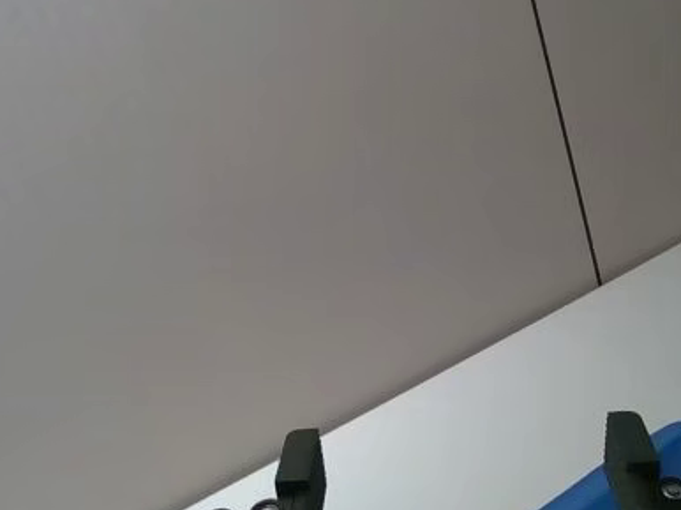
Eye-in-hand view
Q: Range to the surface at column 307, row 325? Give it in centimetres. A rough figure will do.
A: 55 centimetres
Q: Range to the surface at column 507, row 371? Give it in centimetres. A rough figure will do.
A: 56 centimetres
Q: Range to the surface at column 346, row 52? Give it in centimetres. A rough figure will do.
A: 52 centimetres
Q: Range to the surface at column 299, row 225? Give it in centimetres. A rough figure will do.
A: 53 centimetres
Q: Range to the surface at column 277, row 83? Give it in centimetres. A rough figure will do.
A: 50 centimetres
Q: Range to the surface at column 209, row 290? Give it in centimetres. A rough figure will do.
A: 52 centimetres
